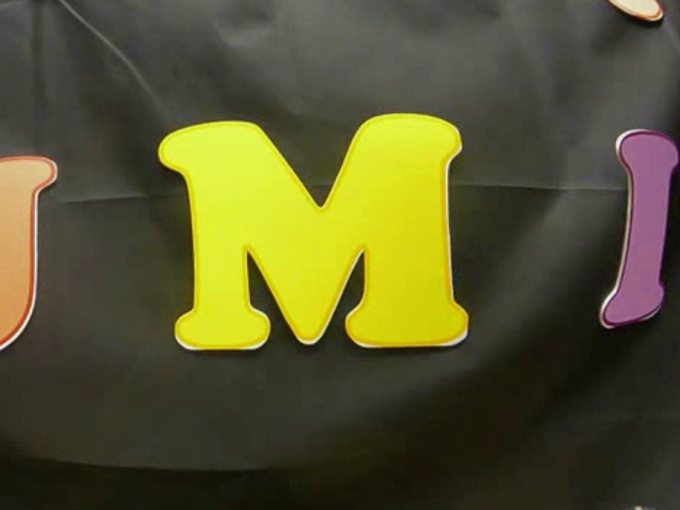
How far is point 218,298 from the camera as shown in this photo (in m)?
0.466

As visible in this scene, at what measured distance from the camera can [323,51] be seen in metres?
0.509

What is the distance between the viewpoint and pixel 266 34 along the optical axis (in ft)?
1.603

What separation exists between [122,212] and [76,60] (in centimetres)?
21.4

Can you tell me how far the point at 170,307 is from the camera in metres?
0.451

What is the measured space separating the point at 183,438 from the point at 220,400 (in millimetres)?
64

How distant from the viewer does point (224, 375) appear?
0.468 m

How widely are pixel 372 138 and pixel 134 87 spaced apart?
0.266 meters

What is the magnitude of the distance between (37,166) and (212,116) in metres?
0.198

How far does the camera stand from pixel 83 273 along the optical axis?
0.421m

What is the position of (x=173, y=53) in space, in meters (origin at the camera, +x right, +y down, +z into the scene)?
(-0.155, -0.261, 0.457)

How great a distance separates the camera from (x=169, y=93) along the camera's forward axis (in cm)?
45.4

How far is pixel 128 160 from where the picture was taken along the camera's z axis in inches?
17.38

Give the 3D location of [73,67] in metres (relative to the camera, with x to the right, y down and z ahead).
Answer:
(-0.261, -0.252, 0.421)

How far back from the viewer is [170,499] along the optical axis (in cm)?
44.1

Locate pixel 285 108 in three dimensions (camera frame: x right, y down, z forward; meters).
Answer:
(-0.046, -0.181, 0.491)

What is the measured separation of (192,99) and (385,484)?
0.558m

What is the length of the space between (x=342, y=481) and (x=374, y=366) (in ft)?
0.537
